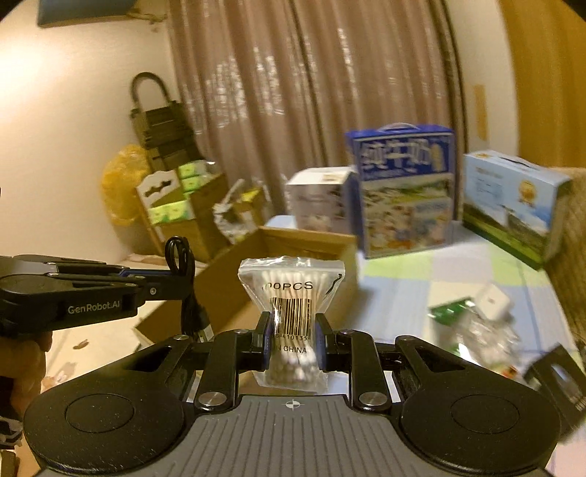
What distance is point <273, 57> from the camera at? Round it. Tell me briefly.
About 4 ft from the camera.
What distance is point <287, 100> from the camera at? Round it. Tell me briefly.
About 5 ft from the camera.
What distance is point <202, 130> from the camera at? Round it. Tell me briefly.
About 6 ft from the camera.
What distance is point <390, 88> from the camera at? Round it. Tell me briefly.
About 4 ft from the camera.
